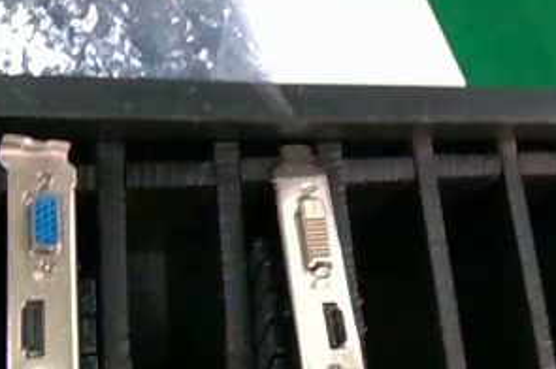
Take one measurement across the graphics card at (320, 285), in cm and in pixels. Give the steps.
Physical span ≈ 1.9 cm
Opposite edges: (290, 290), (348, 282)
Span in pixels = sqrt((348 - 290)^2 + (290 - 282)^2) = 59 px
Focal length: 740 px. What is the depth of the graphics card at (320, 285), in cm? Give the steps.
Depth = focal length * physical span / span in pixels = 740 * 1.9 / 59 = 23.8 cm
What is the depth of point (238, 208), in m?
0.244
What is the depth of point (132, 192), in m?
0.238
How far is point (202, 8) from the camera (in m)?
0.363
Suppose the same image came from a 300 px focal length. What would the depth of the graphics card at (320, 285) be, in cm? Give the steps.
Depth = focal length * physical span / span in pixels = 300 * 1.9 / 59 = 9.7 cm
